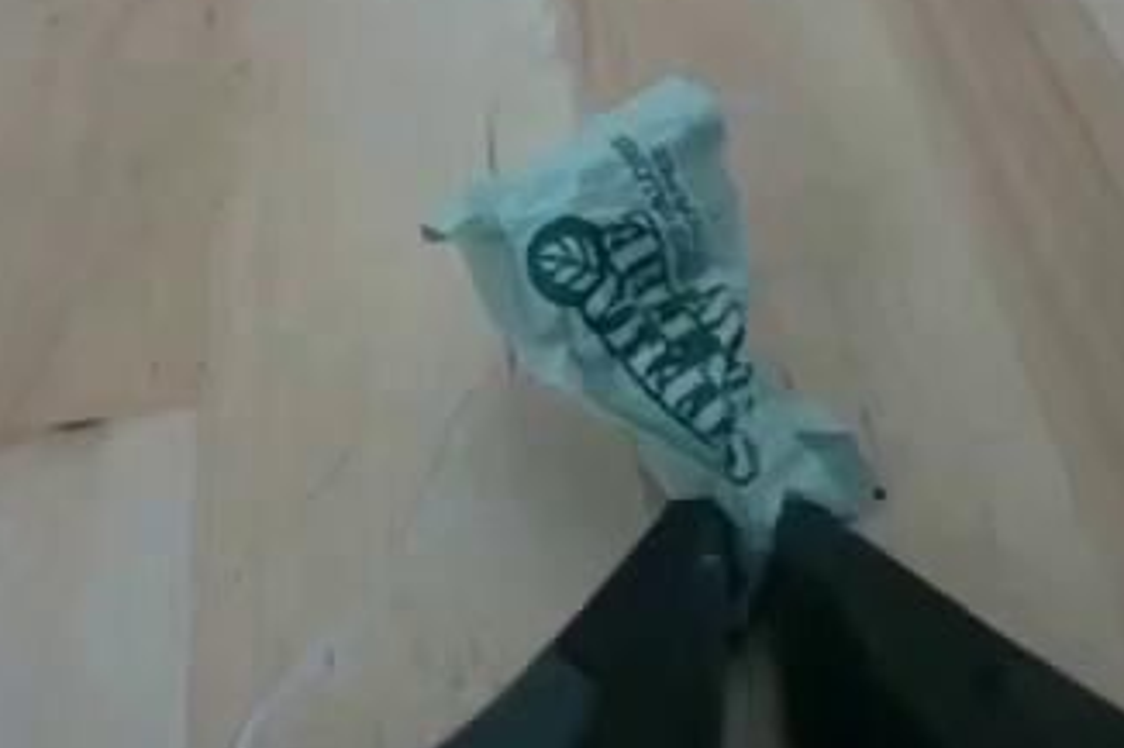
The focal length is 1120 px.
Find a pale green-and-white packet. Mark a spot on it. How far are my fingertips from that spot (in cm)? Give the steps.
Where the fingertips would meet: at (751, 553), depth: about 11.0 cm
Pale green-and-white packet: at (594, 239), depth: about 10.1 cm
Forward = object depth - fingertip depth = 10.1 - 11.0 = -0.9 cm
Right of the fingertips: about -1.5 cm
Down from the fingertips: about -3.0 cm
Total distance = sqrt(forward^2 + right^2 + down^2) = sqrt((-0.9)^2 + (-1.5)^2 + (-3.0)^2) = 3.5 cm
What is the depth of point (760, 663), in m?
0.101
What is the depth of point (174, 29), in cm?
14.0
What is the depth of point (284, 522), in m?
0.107
